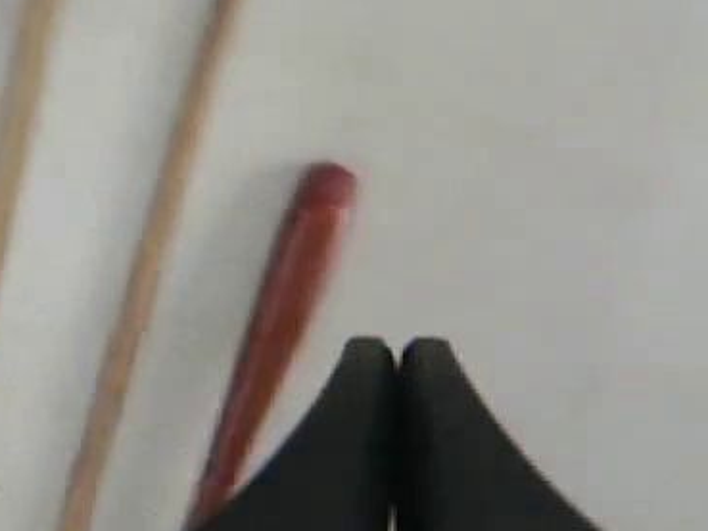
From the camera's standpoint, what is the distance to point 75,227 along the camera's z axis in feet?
0.733

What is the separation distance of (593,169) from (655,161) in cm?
1.6

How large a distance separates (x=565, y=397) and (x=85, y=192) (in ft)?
0.420

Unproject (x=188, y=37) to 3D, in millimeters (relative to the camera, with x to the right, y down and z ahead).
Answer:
(-39, -54, 221)

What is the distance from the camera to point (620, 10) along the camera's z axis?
0.232 metres

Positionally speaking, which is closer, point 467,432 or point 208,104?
point 467,432

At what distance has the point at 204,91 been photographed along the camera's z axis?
222mm

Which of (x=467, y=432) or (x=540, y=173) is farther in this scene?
(x=540, y=173)

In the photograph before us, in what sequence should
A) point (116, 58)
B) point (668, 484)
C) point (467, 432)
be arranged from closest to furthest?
point (467, 432) < point (116, 58) < point (668, 484)

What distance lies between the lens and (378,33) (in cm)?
22.6

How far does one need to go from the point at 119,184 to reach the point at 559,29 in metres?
0.114

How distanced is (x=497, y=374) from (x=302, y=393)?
0.049 meters

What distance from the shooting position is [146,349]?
0.229 meters

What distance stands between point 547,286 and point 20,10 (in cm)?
14.3

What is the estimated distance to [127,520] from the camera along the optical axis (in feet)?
0.767

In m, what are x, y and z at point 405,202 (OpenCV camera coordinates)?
(0.013, -0.016, 0.231)

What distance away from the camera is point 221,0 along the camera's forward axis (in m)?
0.220

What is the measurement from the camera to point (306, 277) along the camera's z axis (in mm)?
223

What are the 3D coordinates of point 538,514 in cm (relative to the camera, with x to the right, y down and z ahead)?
(1.5, 2.0, 7.9)

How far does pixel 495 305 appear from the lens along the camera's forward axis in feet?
0.778

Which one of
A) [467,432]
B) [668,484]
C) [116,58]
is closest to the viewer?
[467,432]

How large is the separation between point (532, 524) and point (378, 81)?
163 millimetres
